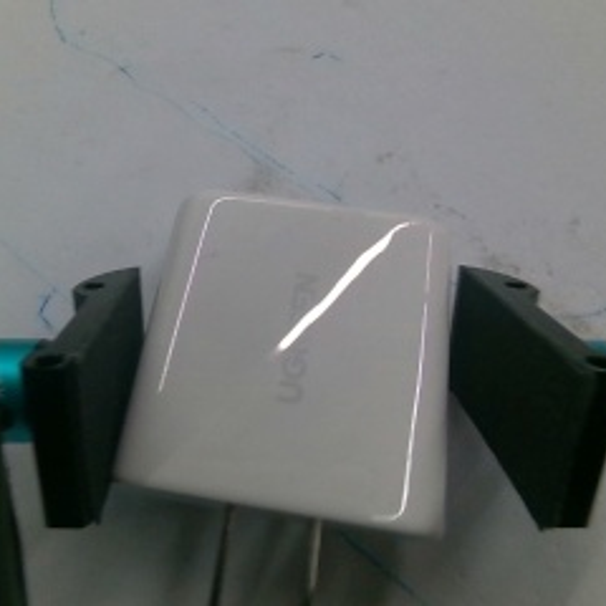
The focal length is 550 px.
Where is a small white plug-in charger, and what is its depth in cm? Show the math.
Pixel: (284, 415)
Edge pixels: (277, 508), (328, 204)
Size in the image = sqrt((328 - 277)**2 + (508 - 204)**2) = 308 px
Physical size ~ 4.7 cm
Depth = focal length * physical size / size in the image = 550 * 4.7 / 308 = 8.4 cm
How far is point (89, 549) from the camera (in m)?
0.095
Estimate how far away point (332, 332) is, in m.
0.081
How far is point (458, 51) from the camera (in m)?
0.142
